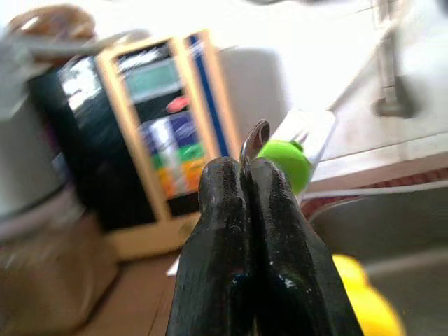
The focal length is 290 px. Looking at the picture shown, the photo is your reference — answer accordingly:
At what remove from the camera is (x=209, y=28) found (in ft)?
1.075

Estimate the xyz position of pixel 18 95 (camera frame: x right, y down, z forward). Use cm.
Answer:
(-24.6, -8.8, 33.0)

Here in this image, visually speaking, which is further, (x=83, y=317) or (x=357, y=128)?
(x=357, y=128)

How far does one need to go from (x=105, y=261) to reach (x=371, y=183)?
17.20 inches

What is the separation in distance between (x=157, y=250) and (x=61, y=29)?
31.9cm

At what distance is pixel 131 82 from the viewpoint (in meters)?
0.342

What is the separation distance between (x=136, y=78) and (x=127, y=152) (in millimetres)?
94

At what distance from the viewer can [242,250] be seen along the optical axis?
0.059 meters

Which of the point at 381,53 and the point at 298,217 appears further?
the point at 381,53

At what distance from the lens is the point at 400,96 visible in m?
0.497

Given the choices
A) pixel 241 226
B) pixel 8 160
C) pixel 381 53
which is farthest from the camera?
pixel 381 53

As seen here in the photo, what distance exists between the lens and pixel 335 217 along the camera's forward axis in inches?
18.22

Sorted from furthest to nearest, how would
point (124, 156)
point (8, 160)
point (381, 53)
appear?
point (381, 53) > point (124, 156) > point (8, 160)

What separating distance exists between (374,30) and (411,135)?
20.2 cm

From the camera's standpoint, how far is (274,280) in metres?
0.057

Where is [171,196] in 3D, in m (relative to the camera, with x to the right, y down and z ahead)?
(-0.074, 0.037, 0.380)

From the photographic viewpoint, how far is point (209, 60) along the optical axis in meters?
0.337

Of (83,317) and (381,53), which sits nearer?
(83,317)

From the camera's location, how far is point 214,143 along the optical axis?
36.2 cm

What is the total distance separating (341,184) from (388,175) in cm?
8.1

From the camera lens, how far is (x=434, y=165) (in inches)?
19.40

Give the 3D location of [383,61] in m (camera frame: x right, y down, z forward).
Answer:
(0.266, -0.183, 0.478)
